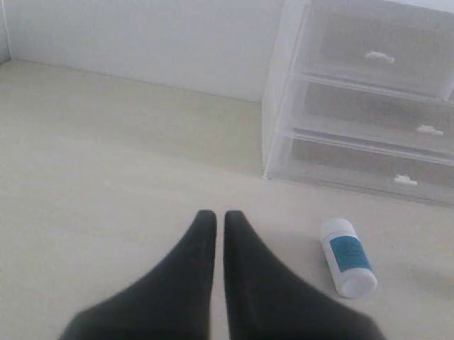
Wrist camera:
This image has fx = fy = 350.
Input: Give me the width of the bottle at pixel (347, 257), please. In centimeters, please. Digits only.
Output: 3.7
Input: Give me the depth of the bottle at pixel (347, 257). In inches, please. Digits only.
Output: 12.8
